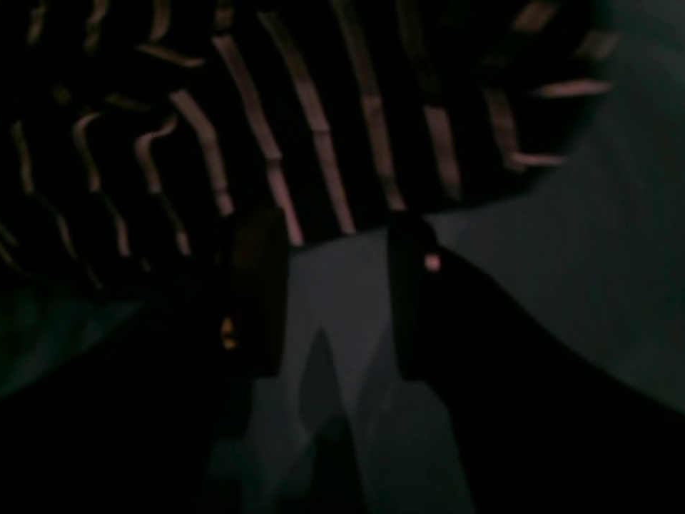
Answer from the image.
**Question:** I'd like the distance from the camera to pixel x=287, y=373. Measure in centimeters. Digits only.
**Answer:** 18.1

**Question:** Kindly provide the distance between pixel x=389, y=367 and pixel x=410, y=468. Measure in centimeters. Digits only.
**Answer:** 4.2

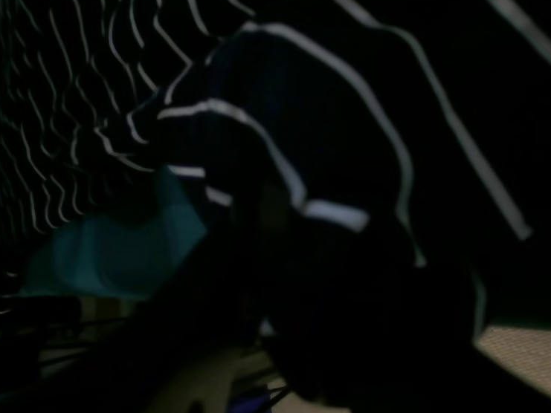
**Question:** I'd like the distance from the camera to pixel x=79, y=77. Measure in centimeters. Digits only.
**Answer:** 30.7

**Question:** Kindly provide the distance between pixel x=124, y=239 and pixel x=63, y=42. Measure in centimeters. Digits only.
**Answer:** 16.7

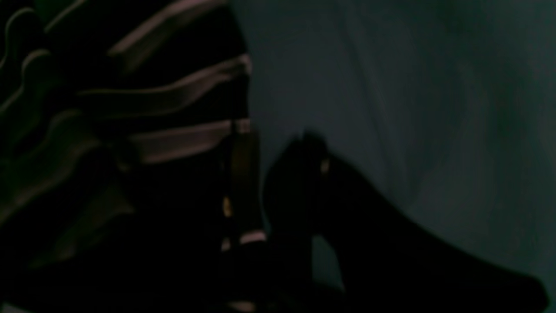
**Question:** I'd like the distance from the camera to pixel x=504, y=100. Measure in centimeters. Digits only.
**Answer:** 10.5

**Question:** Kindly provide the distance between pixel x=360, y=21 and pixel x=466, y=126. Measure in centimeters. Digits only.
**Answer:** 6.7

